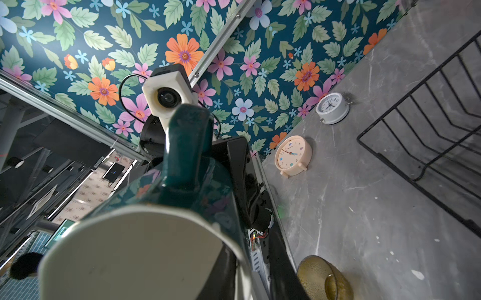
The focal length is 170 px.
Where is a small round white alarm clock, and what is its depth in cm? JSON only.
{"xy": [333, 107], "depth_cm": 50.5}
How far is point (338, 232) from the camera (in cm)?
36.0
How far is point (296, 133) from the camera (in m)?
0.637
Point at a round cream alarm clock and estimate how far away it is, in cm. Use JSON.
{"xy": [294, 151], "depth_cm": 54.5}
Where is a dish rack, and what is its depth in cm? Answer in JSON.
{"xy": [426, 133], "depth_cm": 33.1}
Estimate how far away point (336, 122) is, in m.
0.509
